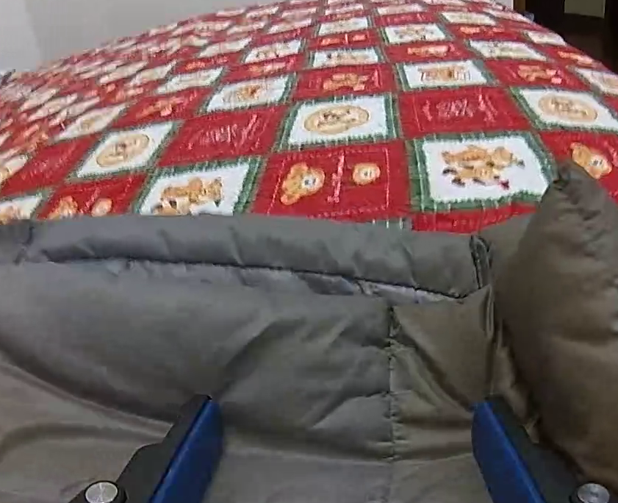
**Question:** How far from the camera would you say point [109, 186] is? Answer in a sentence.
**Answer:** That's 13.2 in.

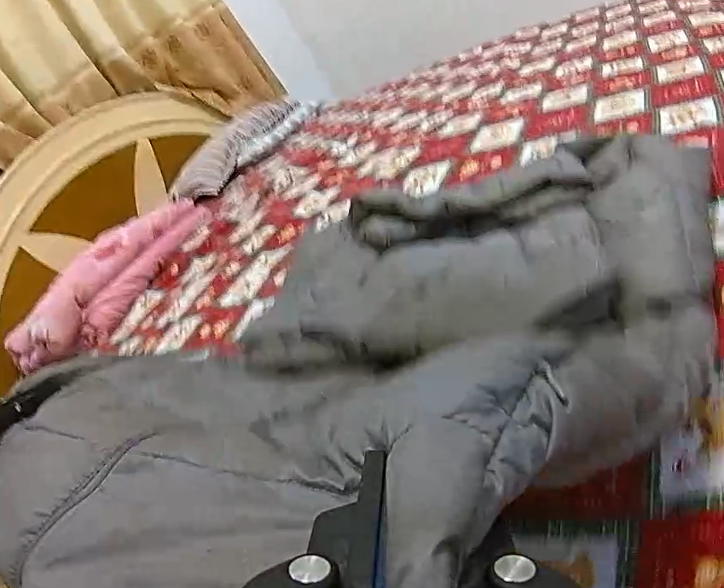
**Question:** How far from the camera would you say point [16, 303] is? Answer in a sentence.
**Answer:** That's 54.9 in.

